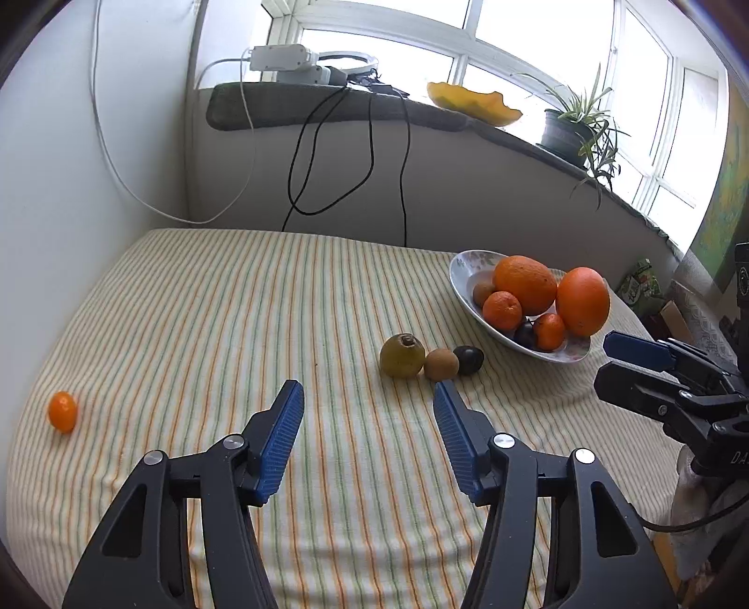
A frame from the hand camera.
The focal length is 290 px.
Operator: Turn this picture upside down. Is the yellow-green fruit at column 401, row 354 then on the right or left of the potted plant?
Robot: Right.
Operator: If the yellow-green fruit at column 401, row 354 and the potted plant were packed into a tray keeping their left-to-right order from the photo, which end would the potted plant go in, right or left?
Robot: Right.
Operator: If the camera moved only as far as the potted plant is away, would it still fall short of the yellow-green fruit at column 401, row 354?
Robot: No.
